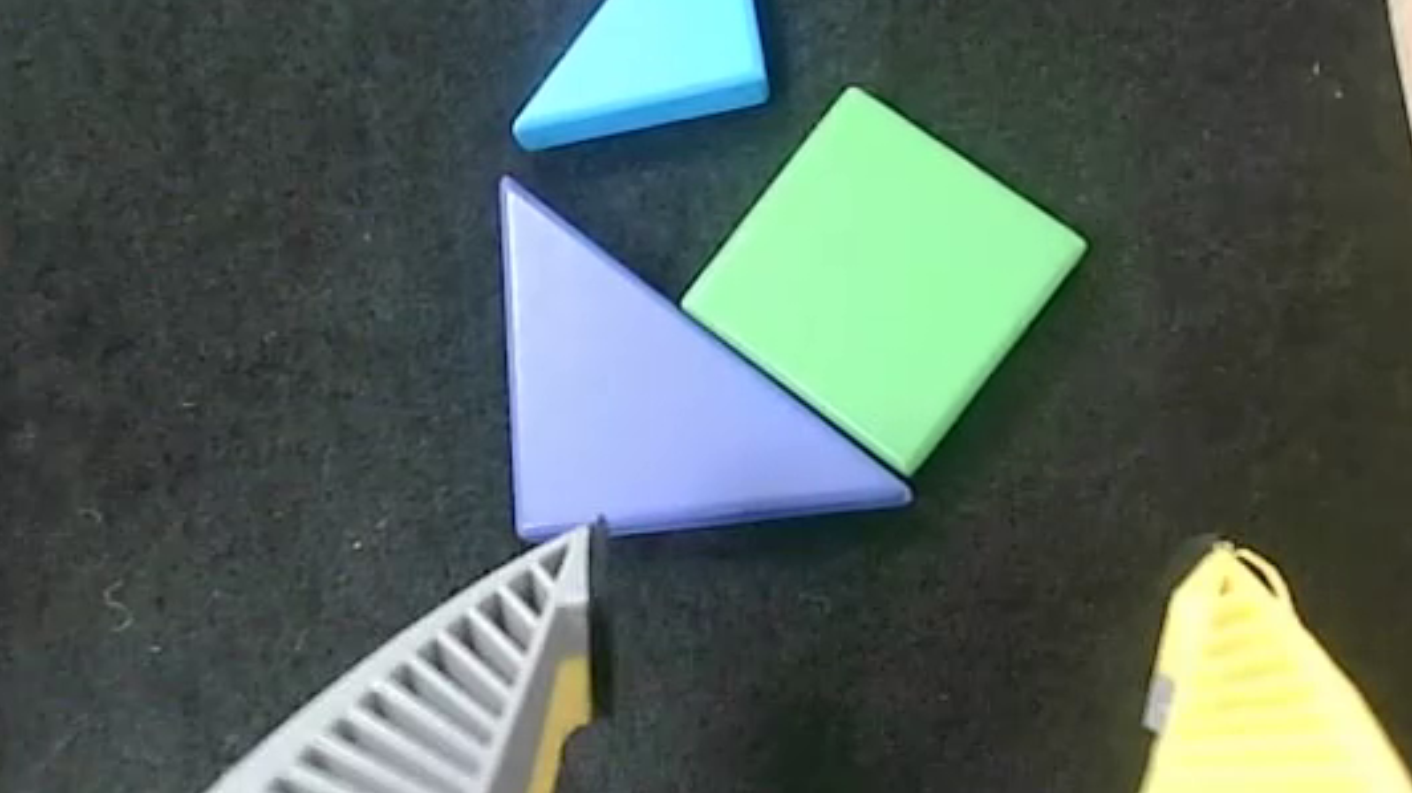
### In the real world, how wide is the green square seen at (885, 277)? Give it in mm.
I'd put it at 34 millimetres.

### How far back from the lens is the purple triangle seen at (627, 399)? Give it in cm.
Maybe 14.2 centimetres.

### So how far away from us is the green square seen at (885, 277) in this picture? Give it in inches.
I'd estimate 5.5 inches.

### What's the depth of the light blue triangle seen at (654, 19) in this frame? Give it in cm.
It's roughly 15.5 centimetres from the lens.

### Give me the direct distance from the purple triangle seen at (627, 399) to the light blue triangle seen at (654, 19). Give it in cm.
Around 5.0 centimetres, point to point.

